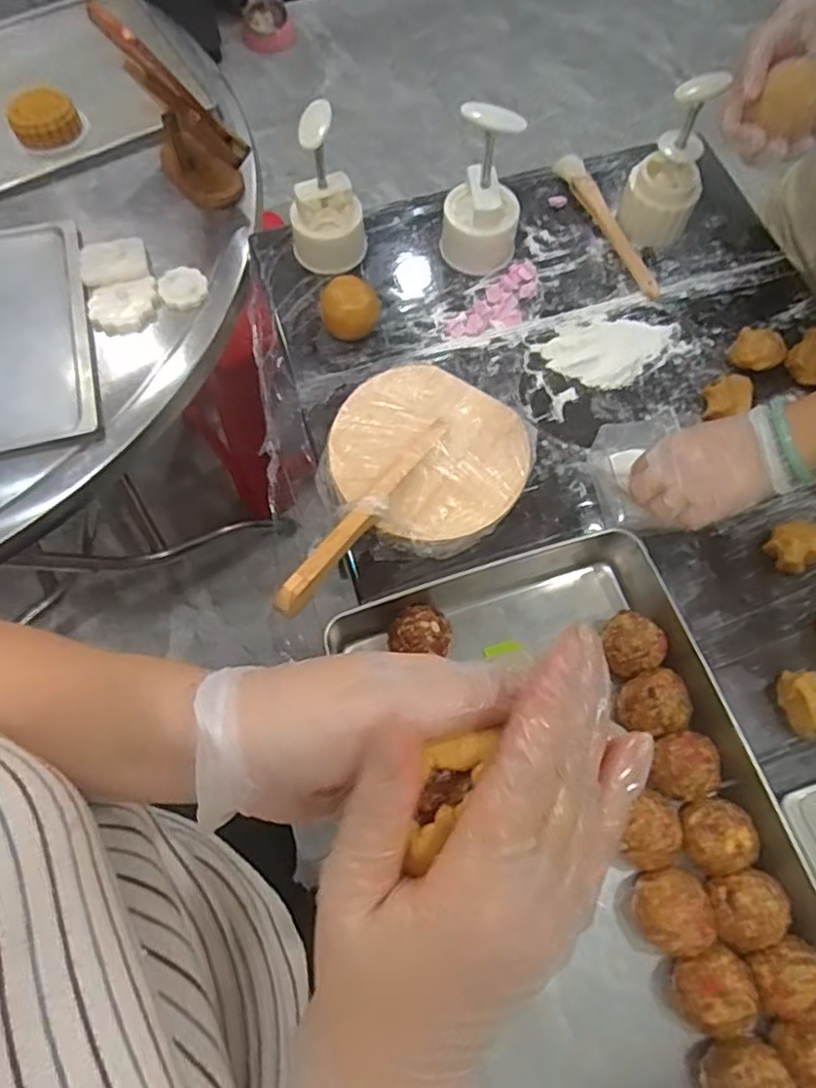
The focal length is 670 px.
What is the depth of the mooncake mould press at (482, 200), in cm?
67.5
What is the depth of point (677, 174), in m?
0.650
